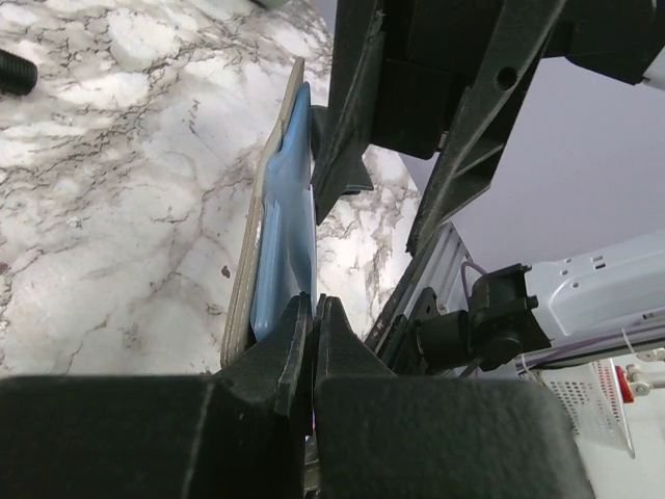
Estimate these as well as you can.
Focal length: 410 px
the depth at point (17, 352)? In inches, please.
7.5 inches
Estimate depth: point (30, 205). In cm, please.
21.8 centimetres
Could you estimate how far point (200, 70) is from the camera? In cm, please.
36.6 centimetres
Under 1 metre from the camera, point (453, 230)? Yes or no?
yes
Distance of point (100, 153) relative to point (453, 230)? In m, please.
0.596 metres
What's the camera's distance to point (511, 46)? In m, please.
0.158 metres
